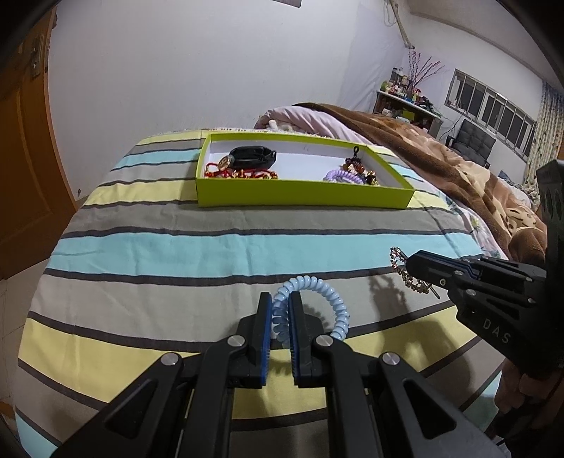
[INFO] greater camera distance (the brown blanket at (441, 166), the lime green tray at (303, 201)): the brown blanket
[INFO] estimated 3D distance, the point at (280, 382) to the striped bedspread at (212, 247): 0.120 metres
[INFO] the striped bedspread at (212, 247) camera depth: 0.179 metres
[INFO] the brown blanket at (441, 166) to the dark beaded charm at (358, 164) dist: 0.550 metres
